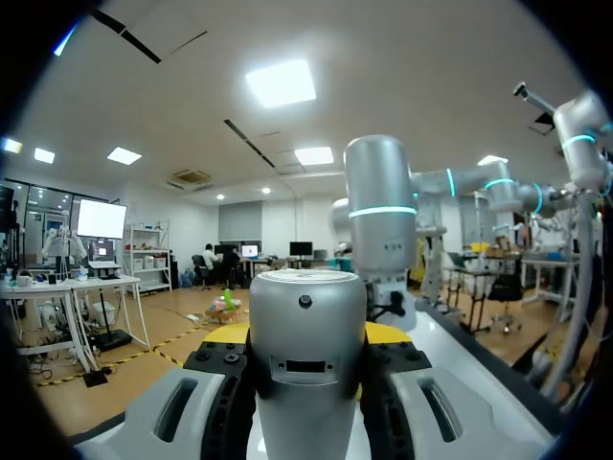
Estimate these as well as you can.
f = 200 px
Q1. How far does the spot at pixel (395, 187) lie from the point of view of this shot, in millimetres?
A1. 239mm

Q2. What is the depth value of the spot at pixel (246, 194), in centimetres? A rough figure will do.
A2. 493cm

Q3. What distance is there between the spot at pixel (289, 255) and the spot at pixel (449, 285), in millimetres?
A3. 3829mm

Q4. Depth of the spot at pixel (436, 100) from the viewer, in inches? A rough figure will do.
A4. 64in

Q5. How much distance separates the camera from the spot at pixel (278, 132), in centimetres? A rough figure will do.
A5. 257cm

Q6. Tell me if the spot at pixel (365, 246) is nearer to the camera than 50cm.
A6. Yes

